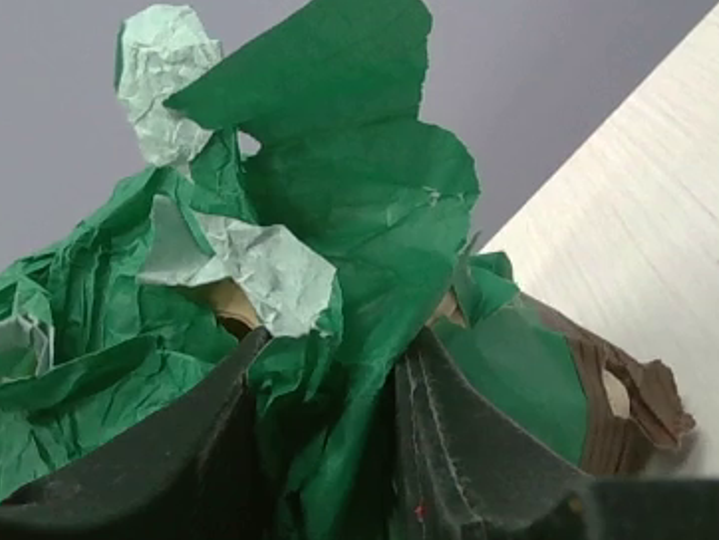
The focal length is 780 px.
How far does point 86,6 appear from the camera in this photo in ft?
1.28

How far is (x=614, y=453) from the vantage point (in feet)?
0.62

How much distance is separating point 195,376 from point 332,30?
0.07 meters

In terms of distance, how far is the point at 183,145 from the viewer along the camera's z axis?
0.13m

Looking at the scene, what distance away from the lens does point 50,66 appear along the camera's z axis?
40.0 cm

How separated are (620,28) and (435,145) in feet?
1.08

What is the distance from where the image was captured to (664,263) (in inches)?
9.88

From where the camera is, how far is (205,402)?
0.10m

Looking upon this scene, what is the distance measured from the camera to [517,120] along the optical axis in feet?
1.40

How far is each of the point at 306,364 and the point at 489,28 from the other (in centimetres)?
33.3

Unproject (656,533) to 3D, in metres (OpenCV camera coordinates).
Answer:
(0.012, 0.011, 0.032)

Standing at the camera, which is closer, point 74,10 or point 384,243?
point 384,243

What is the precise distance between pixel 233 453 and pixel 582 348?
0.12m

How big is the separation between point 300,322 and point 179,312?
36 millimetres

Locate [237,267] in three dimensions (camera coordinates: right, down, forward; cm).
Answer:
(-2.0, -0.1, 12.5)

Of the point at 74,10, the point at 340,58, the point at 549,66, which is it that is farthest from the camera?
the point at 549,66

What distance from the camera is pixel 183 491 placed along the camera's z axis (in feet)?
0.24

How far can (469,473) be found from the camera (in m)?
0.08

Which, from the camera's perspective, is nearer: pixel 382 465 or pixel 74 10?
pixel 382 465

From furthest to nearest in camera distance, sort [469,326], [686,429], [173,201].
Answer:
1. [686,429]
2. [469,326]
3. [173,201]

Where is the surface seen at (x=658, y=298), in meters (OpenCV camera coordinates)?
(0.095, 0.009, 0.245)

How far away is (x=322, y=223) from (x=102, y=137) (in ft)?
1.04

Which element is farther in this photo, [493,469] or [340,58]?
[340,58]
